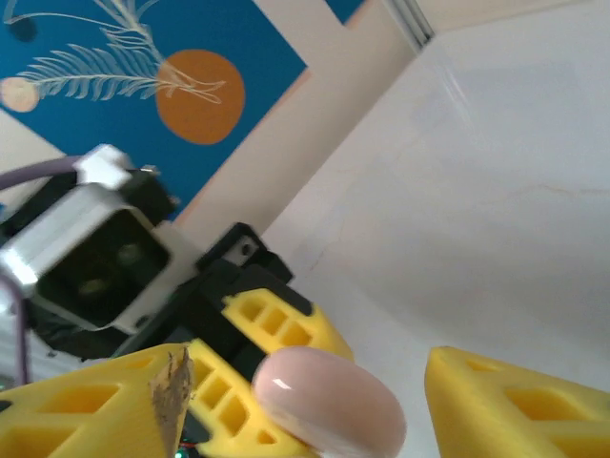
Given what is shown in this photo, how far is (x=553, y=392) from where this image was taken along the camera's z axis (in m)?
0.068

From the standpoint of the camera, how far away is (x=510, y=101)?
47.6cm

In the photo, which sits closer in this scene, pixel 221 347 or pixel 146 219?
pixel 146 219

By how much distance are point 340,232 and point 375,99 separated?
400mm

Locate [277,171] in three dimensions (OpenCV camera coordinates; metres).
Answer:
(-0.050, -0.115, 0.770)

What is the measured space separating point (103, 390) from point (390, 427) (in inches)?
2.91

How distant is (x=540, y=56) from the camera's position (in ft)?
1.602

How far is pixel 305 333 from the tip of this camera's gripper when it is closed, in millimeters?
54

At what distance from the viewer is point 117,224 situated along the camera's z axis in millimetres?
132

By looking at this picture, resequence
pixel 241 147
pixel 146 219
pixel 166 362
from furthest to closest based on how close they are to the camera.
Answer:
pixel 241 147
pixel 146 219
pixel 166 362

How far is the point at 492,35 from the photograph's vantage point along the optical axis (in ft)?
1.963

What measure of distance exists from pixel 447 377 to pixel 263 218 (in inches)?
28.21

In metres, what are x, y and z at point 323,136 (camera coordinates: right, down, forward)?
(0.046, -0.191, 0.789)

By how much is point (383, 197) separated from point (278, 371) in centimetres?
45.4

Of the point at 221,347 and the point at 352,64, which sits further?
the point at 352,64

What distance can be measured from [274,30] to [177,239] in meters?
0.629

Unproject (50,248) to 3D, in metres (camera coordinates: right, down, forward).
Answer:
(-0.084, 0.007, 0.123)

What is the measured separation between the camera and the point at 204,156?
2.302ft

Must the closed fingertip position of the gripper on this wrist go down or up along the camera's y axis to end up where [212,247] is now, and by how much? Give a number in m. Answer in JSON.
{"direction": "up", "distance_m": 0.024}

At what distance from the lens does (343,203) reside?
1.957ft

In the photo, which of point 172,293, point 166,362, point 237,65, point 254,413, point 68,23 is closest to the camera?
point 166,362

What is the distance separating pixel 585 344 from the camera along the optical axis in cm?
26.7

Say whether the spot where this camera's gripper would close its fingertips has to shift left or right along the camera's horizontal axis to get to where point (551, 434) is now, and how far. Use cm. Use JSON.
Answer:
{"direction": "right", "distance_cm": 3.6}

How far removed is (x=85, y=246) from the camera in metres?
0.126

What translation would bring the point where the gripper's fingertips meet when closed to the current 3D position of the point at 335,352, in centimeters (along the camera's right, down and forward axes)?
(1.1, 1.2, 4.3)

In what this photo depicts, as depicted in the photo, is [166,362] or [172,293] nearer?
[166,362]

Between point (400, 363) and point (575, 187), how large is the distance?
0.232 meters
